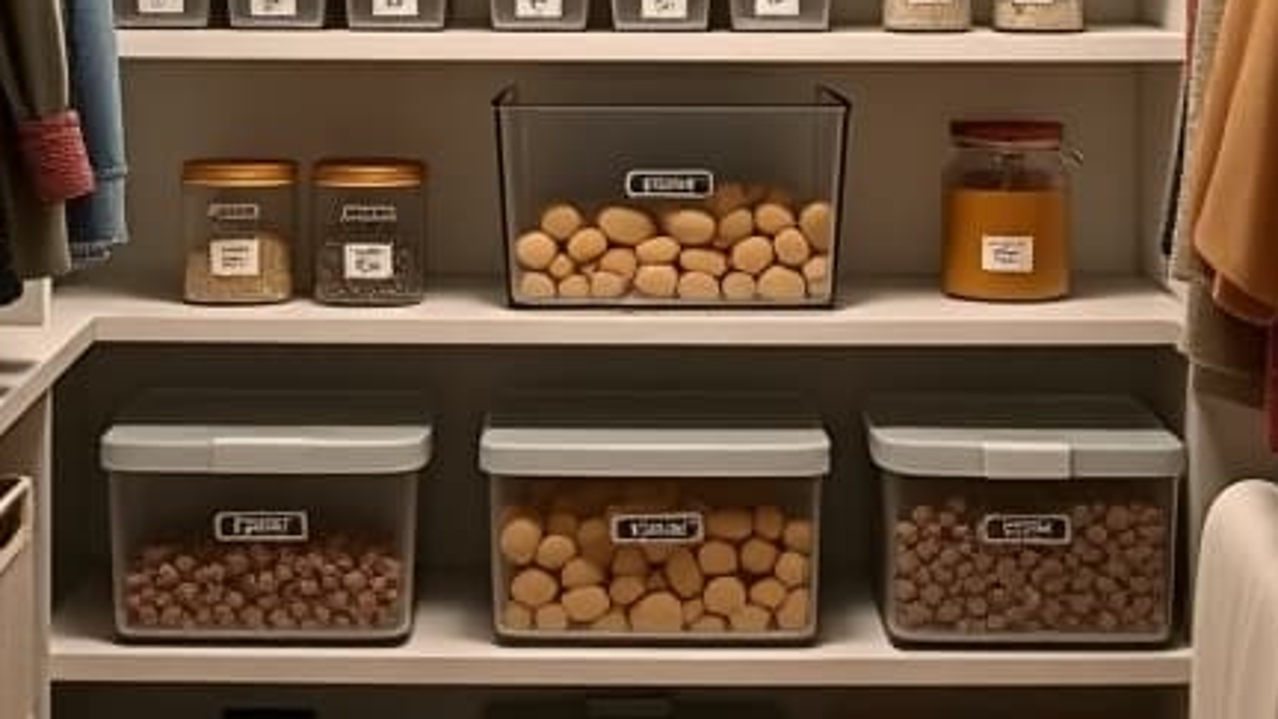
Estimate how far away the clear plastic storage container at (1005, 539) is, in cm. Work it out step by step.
Edge pixels: (877, 523), (1183, 523)
Physical size ~ 34.8 cm
Size in pixels = 1183 - 877 = 306 px
Focal length ~ 2930 px
Distance from the camera = focal length * physical size / size in pixels = 2930 * 34.8 / 306 = 333.2 cm
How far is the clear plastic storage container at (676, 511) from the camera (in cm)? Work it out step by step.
Edge pixels: (487, 526), (823, 526)
Physical size ~ 38.2 cm
Size in pixels = 823 - 487 = 336 px
Distance from the camera = focal length * physical size / size in pixels = 2930 * 38.2 / 336 = 333.1 cm
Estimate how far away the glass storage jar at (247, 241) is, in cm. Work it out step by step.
Edge pixels: (239, 158), (239, 306)
Physical size ~ 17.3 cm
Size in pixels = 306 - 158 = 148 px
Distance from the camera = focal length * physical size / size in pixels = 2930 * 17.3 / 148 = 342.5 cm
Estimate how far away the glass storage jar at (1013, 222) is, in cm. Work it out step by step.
Edge pixels: (1005, 118), (1005, 303)
Physical size ~ 21.6 cm
Size in pixels = 303 - 118 = 185 px
Distance from the camera = focal length * physical size / size in pixels = 2930 * 21.6 / 185 = 342.1 cm
